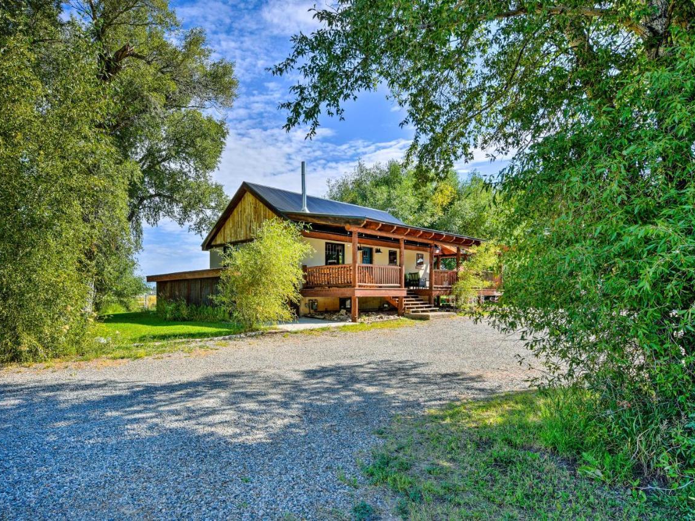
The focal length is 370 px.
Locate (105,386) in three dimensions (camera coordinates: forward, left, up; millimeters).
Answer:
(5787, 3748, -1951)

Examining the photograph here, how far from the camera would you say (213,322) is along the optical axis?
14.5 metres

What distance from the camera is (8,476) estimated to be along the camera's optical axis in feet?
9.88

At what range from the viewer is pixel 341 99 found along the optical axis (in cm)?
535

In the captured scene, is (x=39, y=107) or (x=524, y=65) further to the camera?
(x=39, y=107)

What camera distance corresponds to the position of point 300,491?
2.76 meters

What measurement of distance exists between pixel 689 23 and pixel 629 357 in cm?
291

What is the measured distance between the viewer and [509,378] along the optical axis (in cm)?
615

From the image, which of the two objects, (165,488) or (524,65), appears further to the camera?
(524,65)

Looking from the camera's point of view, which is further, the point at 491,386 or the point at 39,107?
the point at 39,107

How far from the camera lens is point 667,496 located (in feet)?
8.46

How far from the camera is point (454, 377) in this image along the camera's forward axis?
244 inches

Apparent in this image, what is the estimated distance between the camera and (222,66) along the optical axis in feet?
55.8

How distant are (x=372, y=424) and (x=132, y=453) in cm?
236

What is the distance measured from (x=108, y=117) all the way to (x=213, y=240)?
1131cm

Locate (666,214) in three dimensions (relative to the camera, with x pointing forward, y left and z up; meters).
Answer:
(2.42, -2.08, 0.30)

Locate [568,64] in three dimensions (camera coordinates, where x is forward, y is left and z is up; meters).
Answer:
(5.21, -3.10, 2.75)

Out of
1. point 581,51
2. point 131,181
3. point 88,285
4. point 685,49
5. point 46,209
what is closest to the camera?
point 685,49

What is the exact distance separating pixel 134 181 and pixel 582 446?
16.8 meters

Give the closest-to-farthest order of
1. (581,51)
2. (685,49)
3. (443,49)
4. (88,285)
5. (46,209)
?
(685,49), (581,51), (443,49), (46,209), (88,285)

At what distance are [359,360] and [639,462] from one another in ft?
16.8

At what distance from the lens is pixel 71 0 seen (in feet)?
40.0

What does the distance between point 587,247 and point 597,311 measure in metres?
0.51
